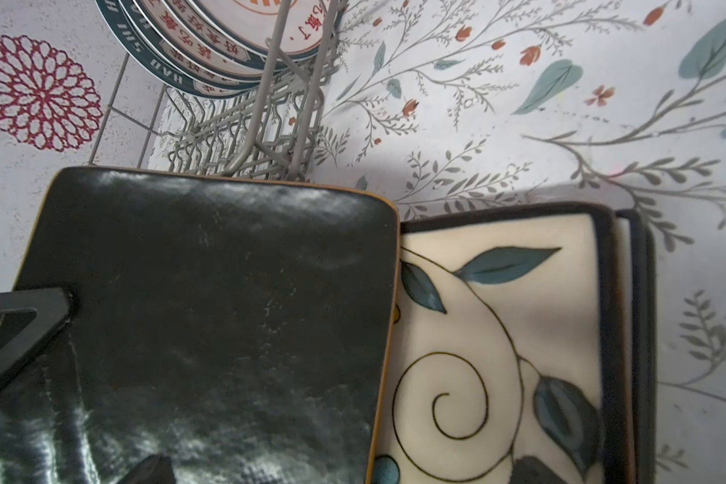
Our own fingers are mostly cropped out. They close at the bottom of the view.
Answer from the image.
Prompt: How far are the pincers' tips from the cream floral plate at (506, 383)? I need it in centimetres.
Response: 7.3 cm

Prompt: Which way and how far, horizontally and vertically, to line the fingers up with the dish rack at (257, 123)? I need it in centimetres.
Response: 4.5 cm left, 7.0 cm up

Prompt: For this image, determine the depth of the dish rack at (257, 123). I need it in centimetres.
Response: 19.8 cm

